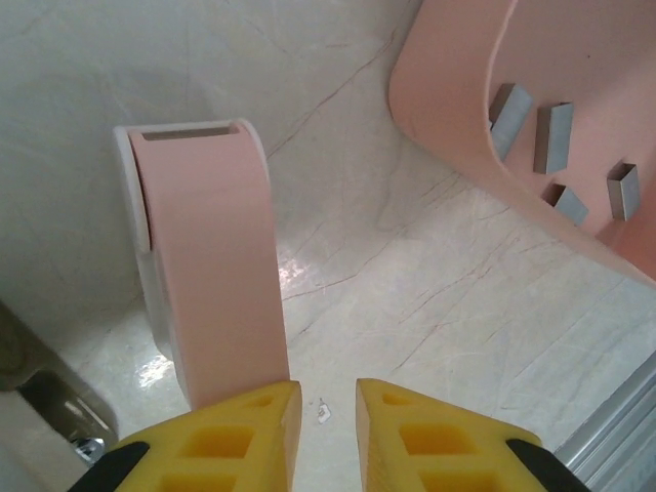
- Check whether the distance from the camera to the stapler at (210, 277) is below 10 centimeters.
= yep
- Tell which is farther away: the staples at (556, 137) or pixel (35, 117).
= staples at (556, 137)
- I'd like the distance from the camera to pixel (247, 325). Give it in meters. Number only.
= 0.081
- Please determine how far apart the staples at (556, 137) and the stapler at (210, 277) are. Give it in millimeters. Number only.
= 142
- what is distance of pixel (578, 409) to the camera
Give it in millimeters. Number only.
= 252
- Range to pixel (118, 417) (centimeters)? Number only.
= 11.4
